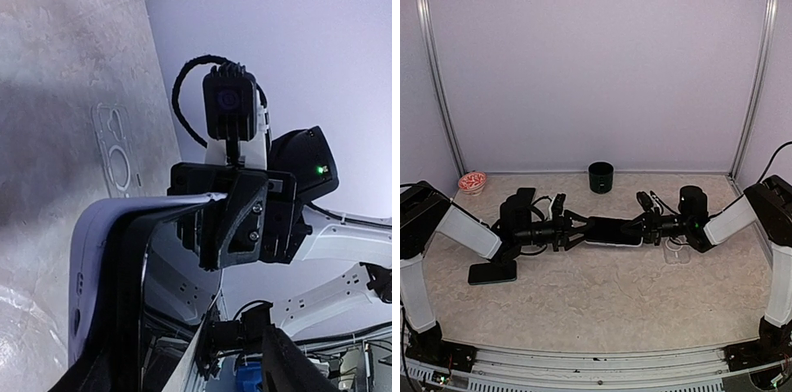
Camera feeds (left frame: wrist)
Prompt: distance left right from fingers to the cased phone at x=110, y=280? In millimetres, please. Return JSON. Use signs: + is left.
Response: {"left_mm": 23}

